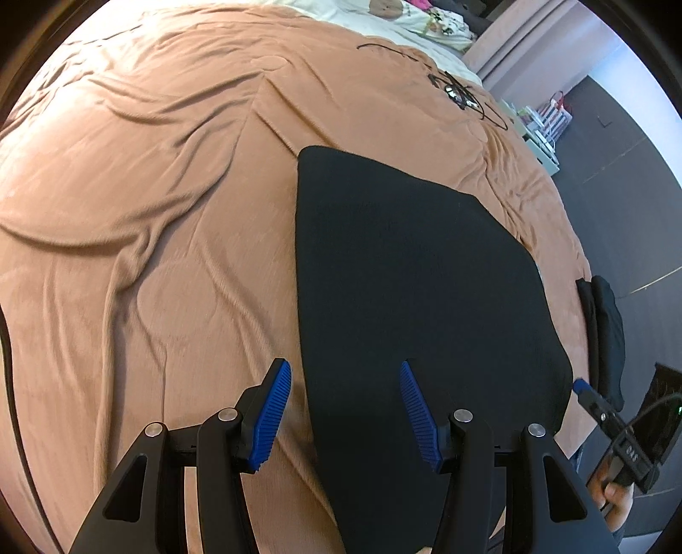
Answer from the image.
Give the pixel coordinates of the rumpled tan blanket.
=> 141,222
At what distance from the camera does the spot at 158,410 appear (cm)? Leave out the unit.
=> 11.3
